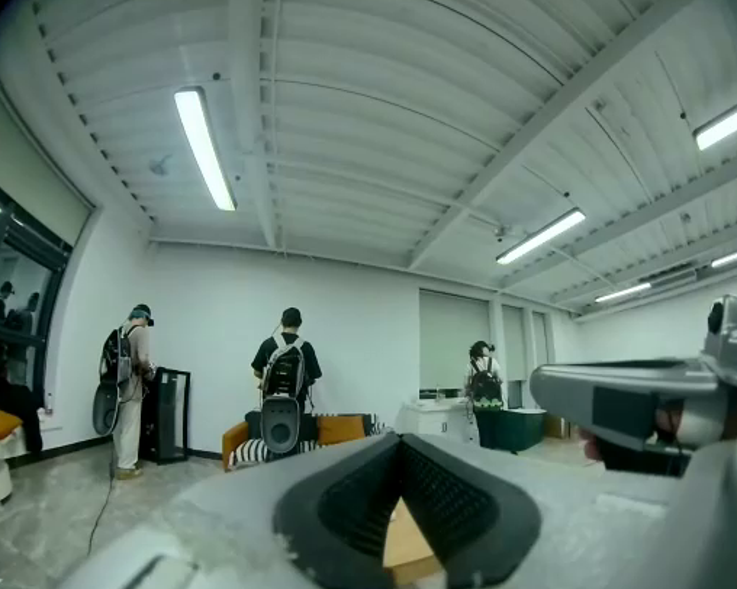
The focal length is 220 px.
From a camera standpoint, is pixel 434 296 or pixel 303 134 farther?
pixel 434 296

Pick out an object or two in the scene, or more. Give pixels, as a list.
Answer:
- wooden table [409, 538]

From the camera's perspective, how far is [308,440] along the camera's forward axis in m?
2.077

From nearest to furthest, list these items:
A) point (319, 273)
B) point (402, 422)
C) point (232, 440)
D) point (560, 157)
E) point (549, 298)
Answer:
1. point (560, 157)
2. point (232, 440)
3. point (402, 422)
4. point (319, 273)
5. point (549, 298)

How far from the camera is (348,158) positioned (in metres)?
1.756

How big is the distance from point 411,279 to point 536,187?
6.656 ft

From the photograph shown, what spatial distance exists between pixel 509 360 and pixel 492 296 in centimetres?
121.7

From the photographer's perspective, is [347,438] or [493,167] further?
[347,438]

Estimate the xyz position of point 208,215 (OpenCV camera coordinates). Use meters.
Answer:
(-2.034, -1.040, 2.466)

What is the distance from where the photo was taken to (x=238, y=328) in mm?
2489

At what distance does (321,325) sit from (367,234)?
51.03 inches

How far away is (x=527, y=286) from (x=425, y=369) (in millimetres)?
2556

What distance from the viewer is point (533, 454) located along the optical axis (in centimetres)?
194.7

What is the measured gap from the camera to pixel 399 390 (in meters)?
2.665

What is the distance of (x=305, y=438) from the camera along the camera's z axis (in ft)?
6.817

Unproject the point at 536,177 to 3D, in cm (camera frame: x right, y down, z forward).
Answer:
(146.2, -111.1, 155.3)

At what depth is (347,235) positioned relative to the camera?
2.833 m

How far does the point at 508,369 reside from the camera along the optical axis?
10.665ft
